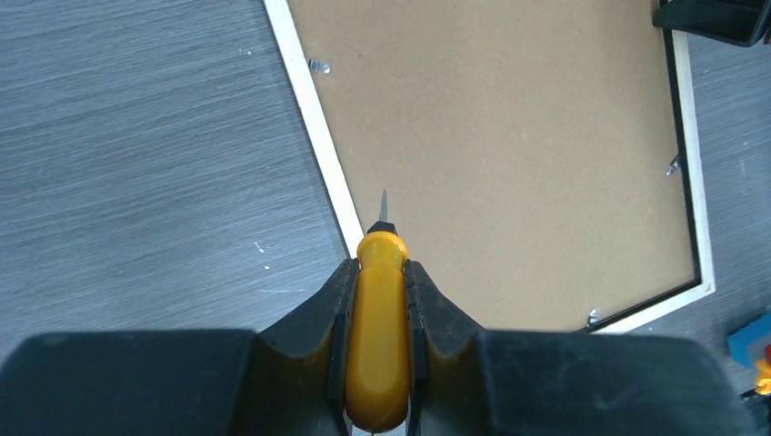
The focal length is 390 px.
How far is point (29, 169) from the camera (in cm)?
26.5
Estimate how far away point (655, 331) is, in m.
0.41
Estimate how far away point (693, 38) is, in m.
0.36
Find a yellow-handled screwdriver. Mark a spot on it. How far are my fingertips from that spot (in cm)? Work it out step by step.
Where the fingertips would meet: pixel (378, 267), depth: about 14.9 cm
Yellow-handled screwdriver: pixel (386, 333), depth: about 7.9 cm
Ahead = object depth - fingertip depth = 7.9 - 14.9 = -7.0 cm
Right of the fingertips: about 0.3 cm
Down from the fingertips: about 0.5 cm
Total distance = sqrt(ahead^2 + right^2 + down^2) = sqrt((-7.0)^2 + 0.3^2 + 0.5^2) = 7.0 cm
